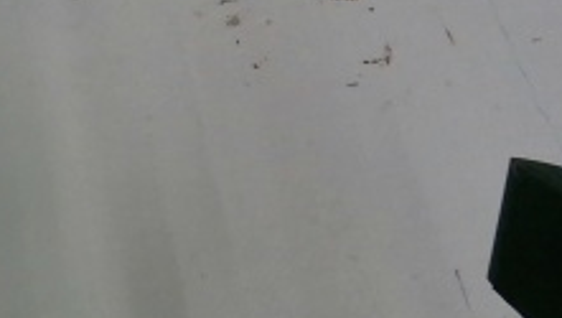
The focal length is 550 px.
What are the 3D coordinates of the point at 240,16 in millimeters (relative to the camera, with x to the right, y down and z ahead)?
(-18, -62, 240)

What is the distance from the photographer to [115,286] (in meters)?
0.199

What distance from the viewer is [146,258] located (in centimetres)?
20.5

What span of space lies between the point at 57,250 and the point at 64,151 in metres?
0.039

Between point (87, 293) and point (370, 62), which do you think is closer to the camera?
point (87, 293)

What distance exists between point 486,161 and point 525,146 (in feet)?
0.061

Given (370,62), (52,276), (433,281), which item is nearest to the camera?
(52,276)

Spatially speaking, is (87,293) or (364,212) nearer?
(87,293)

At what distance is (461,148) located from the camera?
24.3cm

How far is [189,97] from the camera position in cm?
22.5

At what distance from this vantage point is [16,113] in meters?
0.209

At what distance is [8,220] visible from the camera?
0.647 feet

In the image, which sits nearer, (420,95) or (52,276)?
(52,276)

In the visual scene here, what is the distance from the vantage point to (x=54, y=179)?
205 millimetres

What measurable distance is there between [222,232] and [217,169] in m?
0.025

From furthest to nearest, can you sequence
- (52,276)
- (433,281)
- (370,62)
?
(370,62), (433,281), (52,276)

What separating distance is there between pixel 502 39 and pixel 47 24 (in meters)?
0.198

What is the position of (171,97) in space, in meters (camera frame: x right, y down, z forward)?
(-0.045, -0.025, 0.223)

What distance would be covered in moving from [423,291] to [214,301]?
79mm

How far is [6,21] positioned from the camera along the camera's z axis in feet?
0.713

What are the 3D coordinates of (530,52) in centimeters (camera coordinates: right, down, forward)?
(10.6, -4.7, 26.2)

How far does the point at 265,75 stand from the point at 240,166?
1.64 inches

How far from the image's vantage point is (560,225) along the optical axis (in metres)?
0.090
